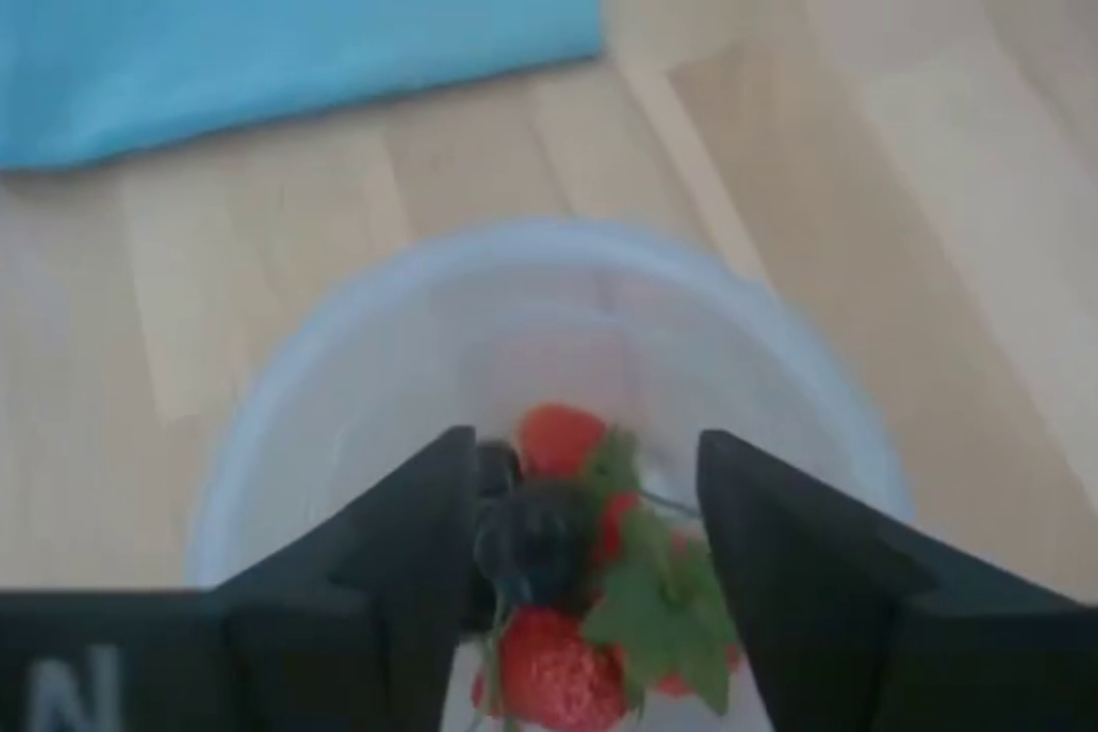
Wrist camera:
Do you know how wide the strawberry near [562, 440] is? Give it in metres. Approximately 0.021 m.
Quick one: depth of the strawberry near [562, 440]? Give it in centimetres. Approximately 15.8 cm.
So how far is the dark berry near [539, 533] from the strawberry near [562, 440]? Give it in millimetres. Approximately 26 mm.
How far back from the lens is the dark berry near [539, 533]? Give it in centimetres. Approximately 14.0 cm.
